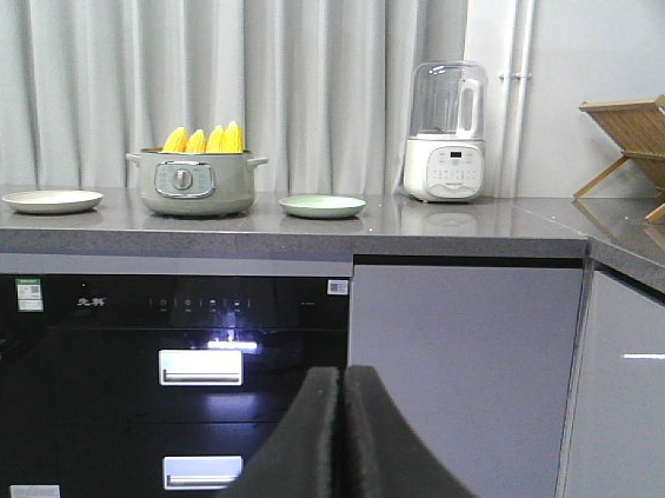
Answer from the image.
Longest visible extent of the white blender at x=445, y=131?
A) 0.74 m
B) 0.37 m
B
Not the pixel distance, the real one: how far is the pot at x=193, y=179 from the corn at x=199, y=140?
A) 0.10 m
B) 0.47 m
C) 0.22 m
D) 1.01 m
C
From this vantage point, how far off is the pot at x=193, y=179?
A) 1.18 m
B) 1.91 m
A
